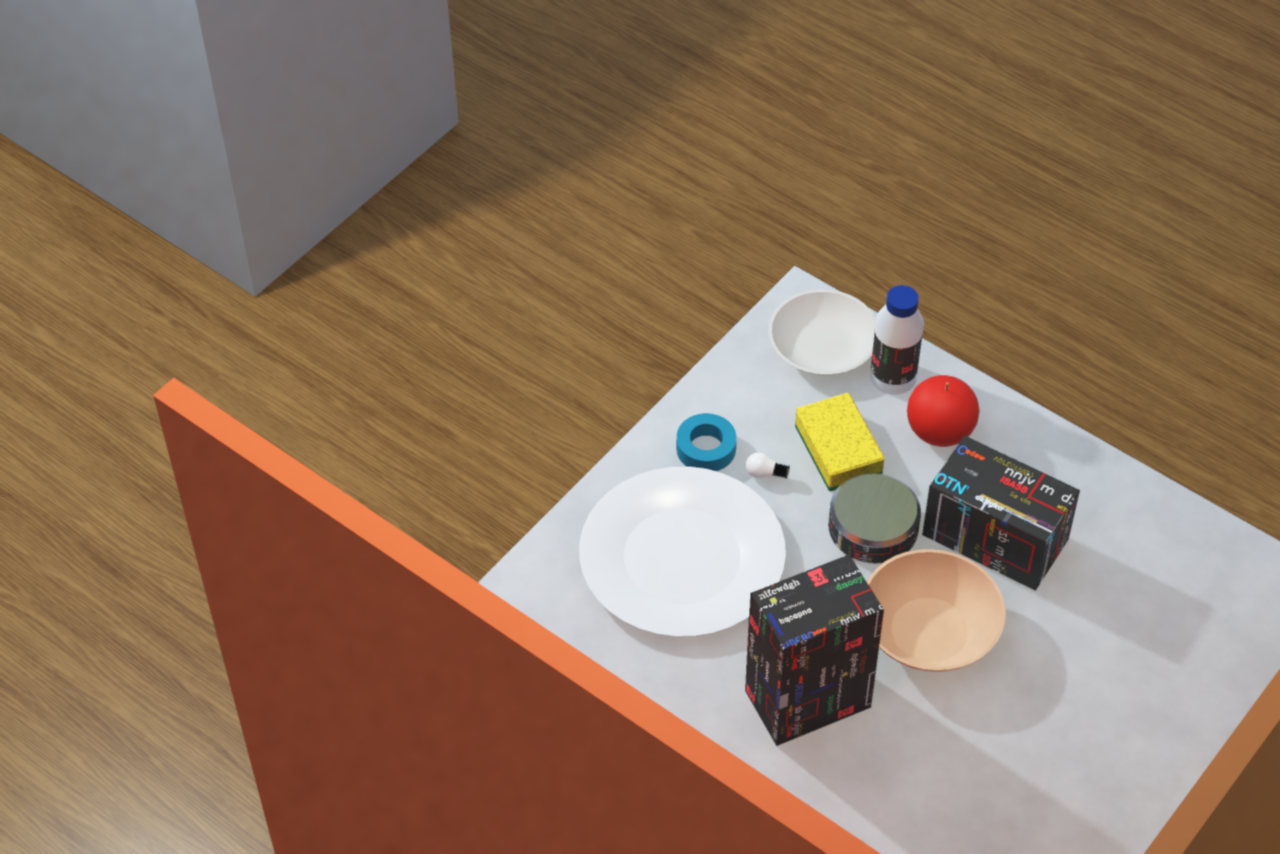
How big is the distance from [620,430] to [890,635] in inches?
51.81

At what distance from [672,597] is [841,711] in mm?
197

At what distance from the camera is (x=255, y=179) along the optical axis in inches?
136.52

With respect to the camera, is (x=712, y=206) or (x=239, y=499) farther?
(x=712, y=206)

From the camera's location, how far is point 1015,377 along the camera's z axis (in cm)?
351.9

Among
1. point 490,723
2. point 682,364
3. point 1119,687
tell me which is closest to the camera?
point 490,723

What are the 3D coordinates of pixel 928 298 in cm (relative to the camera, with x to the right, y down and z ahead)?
(43.3, -19.3, 361.4)

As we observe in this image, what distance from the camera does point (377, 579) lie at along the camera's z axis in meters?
1.622

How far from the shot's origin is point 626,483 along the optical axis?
228.2 centimetres

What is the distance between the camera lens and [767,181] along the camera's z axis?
12.352 feet

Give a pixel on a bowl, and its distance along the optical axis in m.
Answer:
[823, 331], 2.411 m

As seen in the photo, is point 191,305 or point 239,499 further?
point 191,305

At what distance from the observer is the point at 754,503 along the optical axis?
2.268 metres

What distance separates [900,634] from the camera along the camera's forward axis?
2188 mm

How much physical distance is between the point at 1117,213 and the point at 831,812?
1856 millimetres

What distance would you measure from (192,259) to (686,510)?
160.9cm

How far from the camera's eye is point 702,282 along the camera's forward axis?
11.930 feet

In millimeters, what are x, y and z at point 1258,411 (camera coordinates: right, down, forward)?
(894, -22, 3477)
